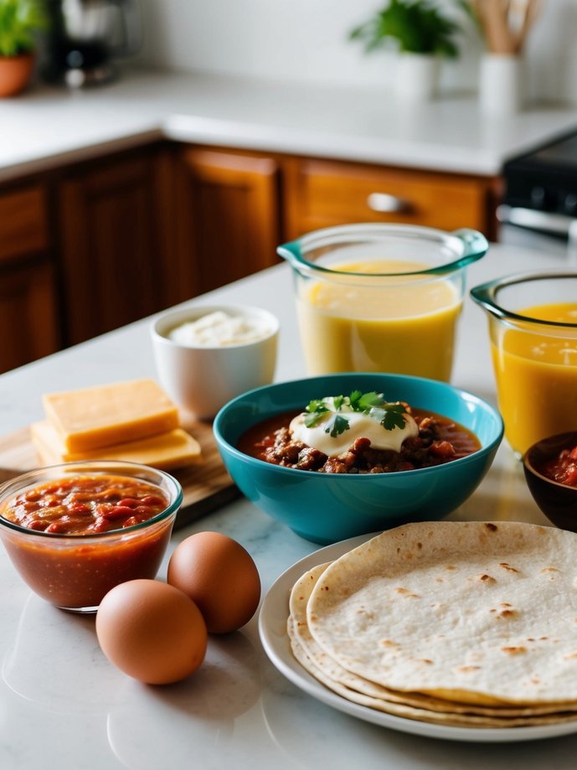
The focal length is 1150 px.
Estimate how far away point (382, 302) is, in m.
1.336
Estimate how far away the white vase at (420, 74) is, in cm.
326.8
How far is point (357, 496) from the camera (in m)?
1.042
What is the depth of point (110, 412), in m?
1.225
